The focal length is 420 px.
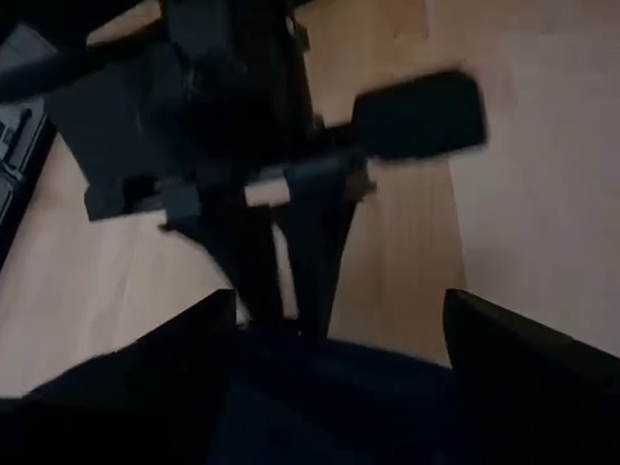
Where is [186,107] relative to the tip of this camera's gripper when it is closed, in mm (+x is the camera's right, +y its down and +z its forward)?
(-42, -57, 12)

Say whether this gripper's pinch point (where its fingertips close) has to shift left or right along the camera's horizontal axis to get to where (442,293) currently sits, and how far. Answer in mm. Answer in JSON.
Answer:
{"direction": "right", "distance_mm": 64}

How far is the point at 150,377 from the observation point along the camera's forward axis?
0.060m

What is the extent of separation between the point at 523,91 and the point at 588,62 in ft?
0.113

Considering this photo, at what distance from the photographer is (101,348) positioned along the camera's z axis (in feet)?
1.068

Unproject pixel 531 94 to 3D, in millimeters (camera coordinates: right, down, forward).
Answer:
(129, -80, 249)

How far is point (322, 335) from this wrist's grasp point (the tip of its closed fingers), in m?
0.081

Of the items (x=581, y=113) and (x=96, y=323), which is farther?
(x=96, y=323)

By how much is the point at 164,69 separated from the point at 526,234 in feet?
0.618

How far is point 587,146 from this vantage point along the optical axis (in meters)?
0.223

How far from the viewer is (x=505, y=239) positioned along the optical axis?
222 millimetres

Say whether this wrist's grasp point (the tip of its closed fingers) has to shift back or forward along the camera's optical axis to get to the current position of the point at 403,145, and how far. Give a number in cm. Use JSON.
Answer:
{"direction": "forward", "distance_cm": 3.0}

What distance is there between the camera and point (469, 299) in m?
0.097

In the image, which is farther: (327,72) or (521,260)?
(327,72)

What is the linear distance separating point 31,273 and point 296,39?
15.62 inches

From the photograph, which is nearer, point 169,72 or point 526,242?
point 169,72

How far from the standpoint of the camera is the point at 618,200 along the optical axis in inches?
8.10

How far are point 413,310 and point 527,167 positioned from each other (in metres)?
0.100

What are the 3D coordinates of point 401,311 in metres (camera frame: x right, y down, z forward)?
(0.049, 0.043, 0.230)

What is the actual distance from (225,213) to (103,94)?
0.220 ft

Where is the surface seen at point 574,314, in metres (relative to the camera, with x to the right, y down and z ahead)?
(0.121, 0.038, 0.196)

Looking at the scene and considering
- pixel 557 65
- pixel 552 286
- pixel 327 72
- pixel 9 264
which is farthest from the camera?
pixel 9 264

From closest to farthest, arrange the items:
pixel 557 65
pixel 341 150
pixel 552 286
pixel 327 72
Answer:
pixel 341 150, pixel 552 286, pixel 557 65, pixel 327 72

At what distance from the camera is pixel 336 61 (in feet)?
1.107

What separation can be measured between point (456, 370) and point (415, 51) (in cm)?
26.8

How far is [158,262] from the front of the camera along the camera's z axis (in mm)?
339

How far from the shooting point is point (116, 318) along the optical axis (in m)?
0.332
